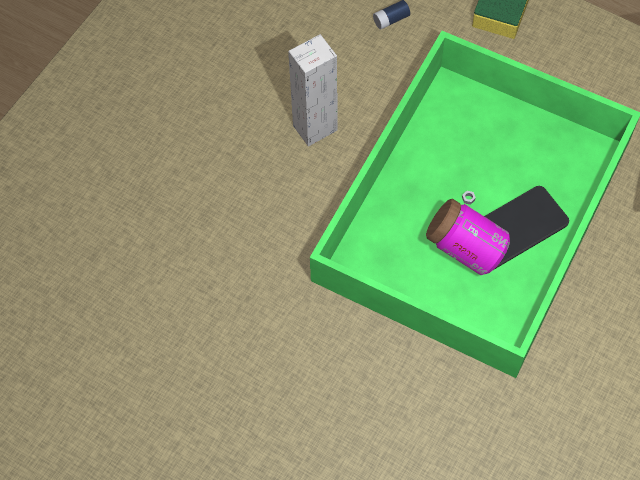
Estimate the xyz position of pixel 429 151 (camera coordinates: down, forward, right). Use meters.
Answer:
(-0.125, 1.743, 0.155)

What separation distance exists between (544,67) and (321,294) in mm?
486

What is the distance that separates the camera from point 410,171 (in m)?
1.73

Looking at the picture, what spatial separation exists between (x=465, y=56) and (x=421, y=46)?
94 mm

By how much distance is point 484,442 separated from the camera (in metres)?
1.56

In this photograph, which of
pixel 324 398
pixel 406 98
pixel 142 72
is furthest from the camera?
pixel 142 72

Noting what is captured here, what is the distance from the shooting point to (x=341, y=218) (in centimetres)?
162.5

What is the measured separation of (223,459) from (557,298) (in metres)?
0.49

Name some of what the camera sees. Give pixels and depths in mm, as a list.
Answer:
- box (313, 89): 1632 mm

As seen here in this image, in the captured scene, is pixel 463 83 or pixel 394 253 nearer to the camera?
pixel 394 253

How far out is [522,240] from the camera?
5.481ft

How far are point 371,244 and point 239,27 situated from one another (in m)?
0.41

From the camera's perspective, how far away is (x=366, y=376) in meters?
1.60

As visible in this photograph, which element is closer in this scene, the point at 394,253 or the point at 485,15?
the point at 394,253

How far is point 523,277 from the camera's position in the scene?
1.66 meters

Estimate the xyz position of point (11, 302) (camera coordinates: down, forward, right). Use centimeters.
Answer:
(8.4, 165.3, -41.3)

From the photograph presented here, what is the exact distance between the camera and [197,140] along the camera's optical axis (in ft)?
5.78

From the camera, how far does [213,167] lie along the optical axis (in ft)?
5.71
